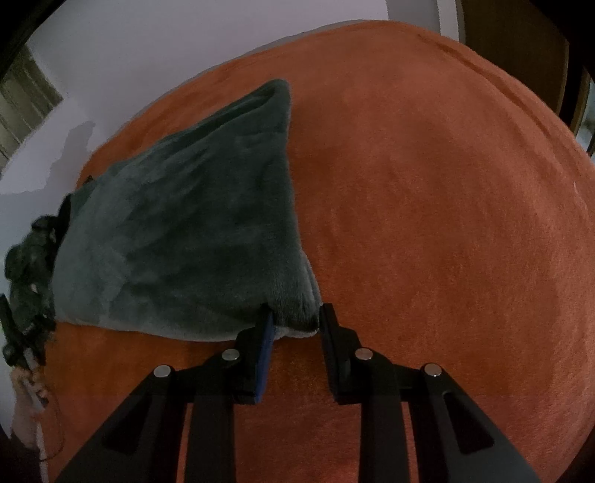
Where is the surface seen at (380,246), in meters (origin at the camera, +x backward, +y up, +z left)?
(-0.156, 0.002, -0.060)

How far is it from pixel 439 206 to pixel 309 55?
1.479 ft

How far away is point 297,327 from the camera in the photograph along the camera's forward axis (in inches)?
4.84

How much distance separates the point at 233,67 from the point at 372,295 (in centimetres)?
67.9

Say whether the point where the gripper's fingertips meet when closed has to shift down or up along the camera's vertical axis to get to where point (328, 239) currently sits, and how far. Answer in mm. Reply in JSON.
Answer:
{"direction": "up", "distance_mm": 44}

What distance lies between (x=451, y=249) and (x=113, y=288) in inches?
11.31

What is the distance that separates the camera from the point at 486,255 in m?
0.123

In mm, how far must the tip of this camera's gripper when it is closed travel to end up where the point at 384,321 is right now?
56

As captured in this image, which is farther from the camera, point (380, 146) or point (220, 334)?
point (380, 146)

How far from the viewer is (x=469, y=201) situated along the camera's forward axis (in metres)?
0.144

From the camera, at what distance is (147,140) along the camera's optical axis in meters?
0.422

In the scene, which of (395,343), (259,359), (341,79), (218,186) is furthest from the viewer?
(341,79)

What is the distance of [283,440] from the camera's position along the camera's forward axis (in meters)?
0.114

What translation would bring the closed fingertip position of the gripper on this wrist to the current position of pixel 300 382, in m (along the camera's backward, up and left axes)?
(-0.002, -0.050, -0.002)

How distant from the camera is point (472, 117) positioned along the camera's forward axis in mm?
176

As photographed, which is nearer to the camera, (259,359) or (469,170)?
(259,359)

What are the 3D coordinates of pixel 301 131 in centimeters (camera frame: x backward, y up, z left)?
(-23.7, 13.4, -0.6)

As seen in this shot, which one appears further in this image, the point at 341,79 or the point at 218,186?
the point at 341,79

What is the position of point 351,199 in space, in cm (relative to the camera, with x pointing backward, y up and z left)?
(-18.0, 4.0, -4.5)

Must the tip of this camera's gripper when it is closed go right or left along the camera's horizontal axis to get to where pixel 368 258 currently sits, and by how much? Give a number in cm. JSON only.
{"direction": "right", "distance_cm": 4.9}

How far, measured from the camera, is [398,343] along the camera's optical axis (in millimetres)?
123

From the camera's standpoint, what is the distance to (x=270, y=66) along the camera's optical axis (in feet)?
1.264

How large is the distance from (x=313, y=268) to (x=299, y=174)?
0.095 metres

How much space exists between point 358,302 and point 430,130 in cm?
19.2

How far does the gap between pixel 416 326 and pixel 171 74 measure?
3.544ft

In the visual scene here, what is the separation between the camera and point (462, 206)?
145 millimetres

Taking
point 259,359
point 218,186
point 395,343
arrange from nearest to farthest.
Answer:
1. point 259,359
2. point 395,343
3. point 218,186
